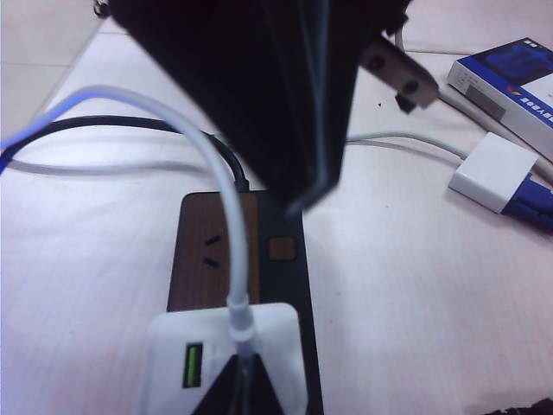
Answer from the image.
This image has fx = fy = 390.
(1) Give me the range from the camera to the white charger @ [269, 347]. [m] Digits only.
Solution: 0.114
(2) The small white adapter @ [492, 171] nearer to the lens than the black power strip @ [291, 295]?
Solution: no
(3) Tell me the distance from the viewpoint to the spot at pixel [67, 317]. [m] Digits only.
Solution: 0.199
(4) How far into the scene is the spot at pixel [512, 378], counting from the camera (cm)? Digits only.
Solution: 18.3
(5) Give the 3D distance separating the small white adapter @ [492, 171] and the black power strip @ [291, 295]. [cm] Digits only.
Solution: 15.2
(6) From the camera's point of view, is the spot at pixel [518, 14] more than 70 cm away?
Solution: no
